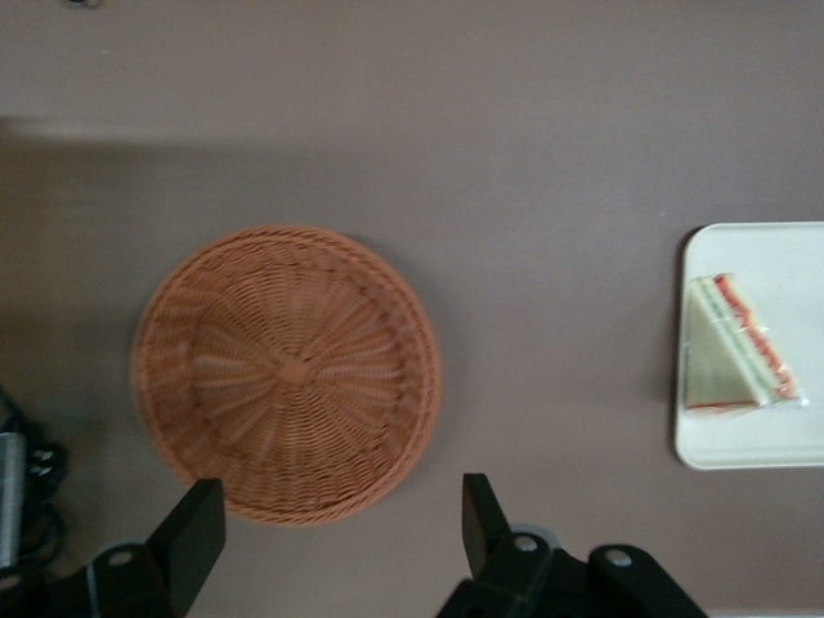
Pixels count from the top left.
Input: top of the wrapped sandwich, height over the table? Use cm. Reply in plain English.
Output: Its top is 8.4 cm up.
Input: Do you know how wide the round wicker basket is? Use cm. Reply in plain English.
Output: Something like 29.0 cm.
